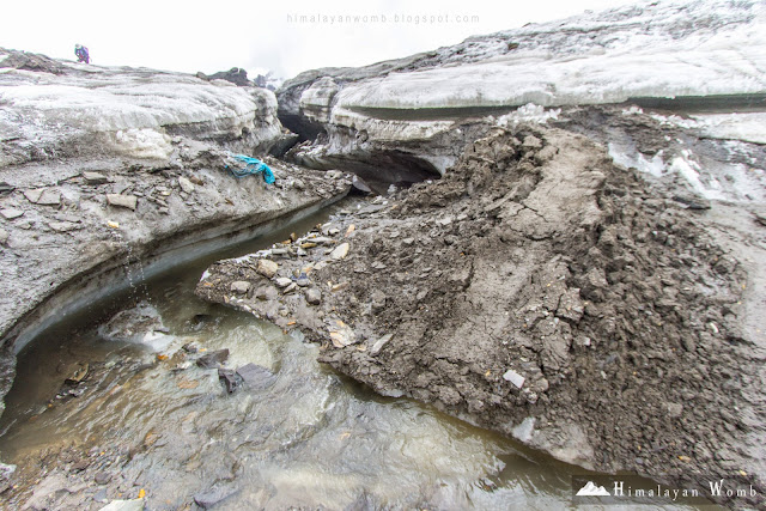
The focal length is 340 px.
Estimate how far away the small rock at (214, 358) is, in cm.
343.2
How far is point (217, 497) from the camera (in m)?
2.27
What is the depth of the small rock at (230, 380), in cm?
315.0
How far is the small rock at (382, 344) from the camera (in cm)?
326.8
